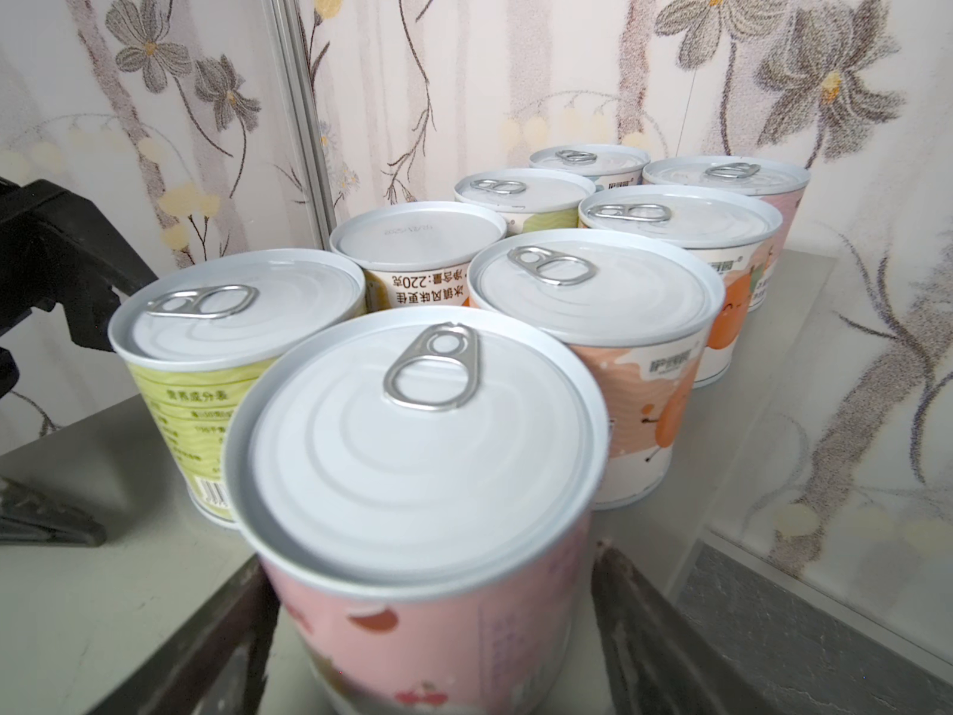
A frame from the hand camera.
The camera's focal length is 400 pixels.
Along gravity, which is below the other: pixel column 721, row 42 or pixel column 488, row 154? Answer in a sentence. Pixel column 488, row 154 is lower.
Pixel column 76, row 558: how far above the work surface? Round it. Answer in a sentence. It's 0.00 m up.
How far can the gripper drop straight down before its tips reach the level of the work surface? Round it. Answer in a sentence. The drop is 0.02 m.
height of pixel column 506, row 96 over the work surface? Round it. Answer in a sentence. It's 0.08 m up.
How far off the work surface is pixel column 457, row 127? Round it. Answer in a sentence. Its height is 0.05 m.
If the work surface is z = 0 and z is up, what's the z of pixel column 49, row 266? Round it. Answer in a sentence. Its height is 0.06 m.
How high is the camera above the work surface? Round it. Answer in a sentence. The camera is at 0.12 m.
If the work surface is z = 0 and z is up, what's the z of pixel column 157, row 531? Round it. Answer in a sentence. Its height is 0.00 m.
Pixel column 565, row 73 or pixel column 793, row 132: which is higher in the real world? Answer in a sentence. It's pixel column 565, row 73.
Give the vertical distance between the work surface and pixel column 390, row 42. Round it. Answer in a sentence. Its height is 0.15 m.
